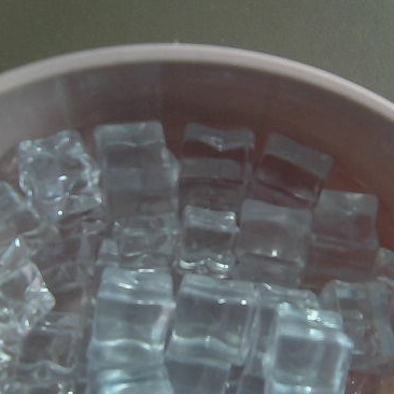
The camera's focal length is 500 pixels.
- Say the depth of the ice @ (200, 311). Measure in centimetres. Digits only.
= 15.9
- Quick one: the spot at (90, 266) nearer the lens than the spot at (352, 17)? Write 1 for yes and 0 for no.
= 1
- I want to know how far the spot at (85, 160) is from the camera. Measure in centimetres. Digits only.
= 15.4
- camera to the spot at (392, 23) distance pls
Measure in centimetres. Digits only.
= 19.5
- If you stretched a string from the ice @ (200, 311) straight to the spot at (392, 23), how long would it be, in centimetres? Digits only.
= 13.7
